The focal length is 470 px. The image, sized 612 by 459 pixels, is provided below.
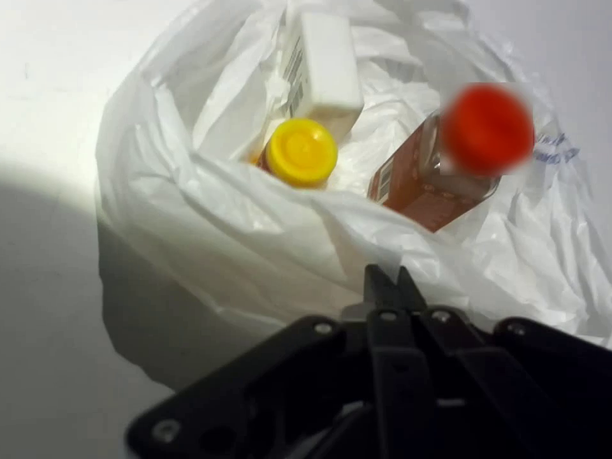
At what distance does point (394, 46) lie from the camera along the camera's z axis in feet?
1.07

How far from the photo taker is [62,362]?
22.7cm

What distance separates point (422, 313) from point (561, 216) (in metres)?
0.20

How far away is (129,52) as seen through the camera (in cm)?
29.2

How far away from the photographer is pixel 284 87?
0.934ft

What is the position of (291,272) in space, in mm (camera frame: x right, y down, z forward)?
(-6, 17, 185)

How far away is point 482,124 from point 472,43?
0.12 metres

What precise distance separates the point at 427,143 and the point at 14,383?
231 mm

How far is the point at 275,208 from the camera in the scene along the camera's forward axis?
6.84 inches

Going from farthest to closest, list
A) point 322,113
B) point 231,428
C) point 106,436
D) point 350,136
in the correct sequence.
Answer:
point 350,136 → point 322,113 → point 106,436 → point 231,428

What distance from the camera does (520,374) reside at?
96 millimetres

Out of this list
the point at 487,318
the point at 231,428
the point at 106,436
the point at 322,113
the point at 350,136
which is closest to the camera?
the point at 231,428

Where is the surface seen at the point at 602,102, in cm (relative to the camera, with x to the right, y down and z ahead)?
(26.6, -11.4, 42.3)

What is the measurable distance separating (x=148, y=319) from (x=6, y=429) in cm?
7.7

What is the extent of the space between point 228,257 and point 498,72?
0.23 m

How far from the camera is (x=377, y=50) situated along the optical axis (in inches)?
12.67

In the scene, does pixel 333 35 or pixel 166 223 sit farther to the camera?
pixel 333 35

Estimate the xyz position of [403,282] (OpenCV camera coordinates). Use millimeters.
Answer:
(31, 17, 151)

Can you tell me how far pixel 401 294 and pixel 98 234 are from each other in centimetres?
17.9

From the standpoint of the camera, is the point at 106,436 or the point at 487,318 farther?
the point at 106,436

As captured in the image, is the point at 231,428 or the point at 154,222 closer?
the point at 231,428

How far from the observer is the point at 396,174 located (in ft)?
0.87

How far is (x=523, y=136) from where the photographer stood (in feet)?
0.74
